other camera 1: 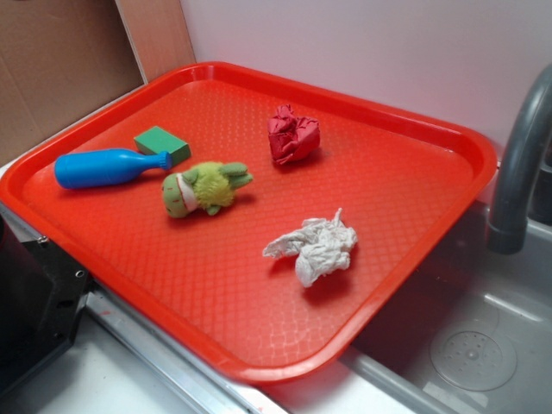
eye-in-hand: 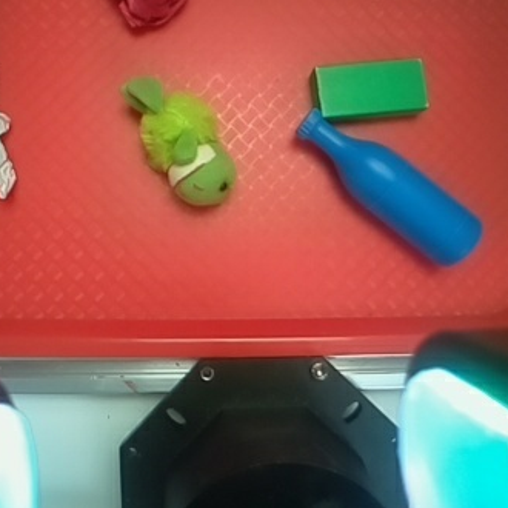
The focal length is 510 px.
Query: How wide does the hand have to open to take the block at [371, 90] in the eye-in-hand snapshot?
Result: 3.1 centimetres.
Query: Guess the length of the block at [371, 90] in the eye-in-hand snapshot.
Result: 6.0 centimetres.
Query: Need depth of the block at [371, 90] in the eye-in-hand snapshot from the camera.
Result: 27.2 centimetres.
